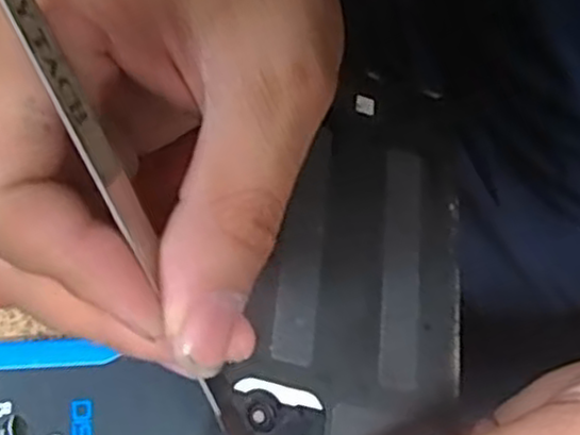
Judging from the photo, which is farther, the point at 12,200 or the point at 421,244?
the point at 421,244

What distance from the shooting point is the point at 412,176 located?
245mm

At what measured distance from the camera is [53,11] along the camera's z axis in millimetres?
137

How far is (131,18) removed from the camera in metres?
0.147

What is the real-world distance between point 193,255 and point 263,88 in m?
0.038

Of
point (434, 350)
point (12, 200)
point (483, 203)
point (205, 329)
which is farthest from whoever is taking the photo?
point (483, 203)

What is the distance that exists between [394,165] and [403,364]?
0.064 m

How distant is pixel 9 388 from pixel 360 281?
4.09 inches

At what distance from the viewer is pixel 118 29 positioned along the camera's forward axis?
0.479ft

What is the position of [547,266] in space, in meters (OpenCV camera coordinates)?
(0.126, 0.024, 0.390)

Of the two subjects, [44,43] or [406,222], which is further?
[406,222]

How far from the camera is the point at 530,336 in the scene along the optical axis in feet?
1.251

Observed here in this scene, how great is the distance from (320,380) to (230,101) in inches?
3.44

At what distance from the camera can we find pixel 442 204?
24.8cm

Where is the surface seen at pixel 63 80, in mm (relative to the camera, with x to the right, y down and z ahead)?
(-42, -26, 136)

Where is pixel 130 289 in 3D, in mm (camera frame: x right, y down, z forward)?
(-31, 14, 145)

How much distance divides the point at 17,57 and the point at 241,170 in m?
0.049

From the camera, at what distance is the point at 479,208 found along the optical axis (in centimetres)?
39.1

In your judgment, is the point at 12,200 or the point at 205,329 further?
the point at 205,329

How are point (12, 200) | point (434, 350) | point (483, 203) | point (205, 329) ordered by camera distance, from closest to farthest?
point (12, 200), point (205, 329), point (434, 350), point (483, 203)

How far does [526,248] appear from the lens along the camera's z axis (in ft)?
1.288

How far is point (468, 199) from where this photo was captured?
0.390 metres

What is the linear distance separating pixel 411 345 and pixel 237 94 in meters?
0.102
